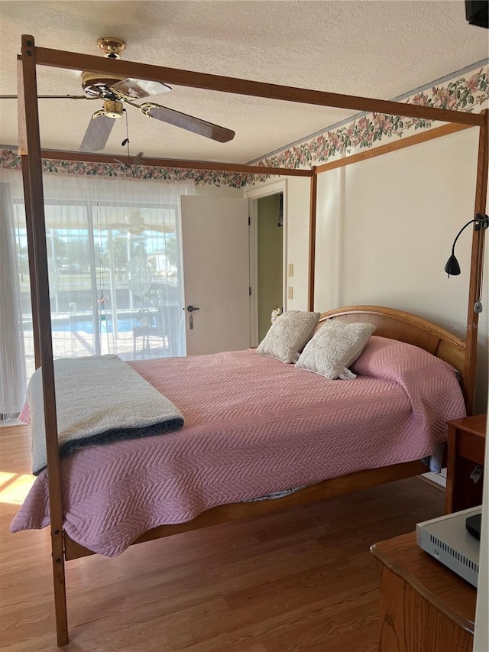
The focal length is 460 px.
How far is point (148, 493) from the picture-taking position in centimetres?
176

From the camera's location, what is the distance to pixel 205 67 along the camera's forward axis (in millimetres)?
2514

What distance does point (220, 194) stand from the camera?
5.11m

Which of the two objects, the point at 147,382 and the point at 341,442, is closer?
the point at 341,442

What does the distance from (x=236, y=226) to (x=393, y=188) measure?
2.12 metres

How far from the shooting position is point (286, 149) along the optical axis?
169 inches

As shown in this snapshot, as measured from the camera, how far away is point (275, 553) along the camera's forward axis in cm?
227

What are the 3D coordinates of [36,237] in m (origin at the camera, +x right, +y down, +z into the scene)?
(-0.71, -0.30, 1.57)

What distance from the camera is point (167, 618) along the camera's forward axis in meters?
1.86

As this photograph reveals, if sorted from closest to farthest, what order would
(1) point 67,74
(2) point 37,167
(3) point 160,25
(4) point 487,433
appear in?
(4) point 487,433 < (2) point 37,167 < (3) point 160,25 < (1) point 67,74

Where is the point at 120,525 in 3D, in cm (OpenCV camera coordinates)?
(-45, 73, 169)

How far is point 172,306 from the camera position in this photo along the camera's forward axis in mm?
4812

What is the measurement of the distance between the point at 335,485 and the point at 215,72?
2286 mm

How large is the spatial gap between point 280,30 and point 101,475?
2.04 metres

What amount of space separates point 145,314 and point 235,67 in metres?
2.71

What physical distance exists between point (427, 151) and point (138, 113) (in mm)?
1905

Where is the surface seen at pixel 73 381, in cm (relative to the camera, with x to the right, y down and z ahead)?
(-92, 30, 250)

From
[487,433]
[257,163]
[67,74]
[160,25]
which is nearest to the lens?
[487,433]

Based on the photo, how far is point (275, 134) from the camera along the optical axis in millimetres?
3834

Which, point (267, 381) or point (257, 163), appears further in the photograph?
point (257, 163)

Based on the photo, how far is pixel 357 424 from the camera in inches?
85.4

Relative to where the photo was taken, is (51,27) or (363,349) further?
(363,349)

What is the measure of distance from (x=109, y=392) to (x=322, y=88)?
218 cm
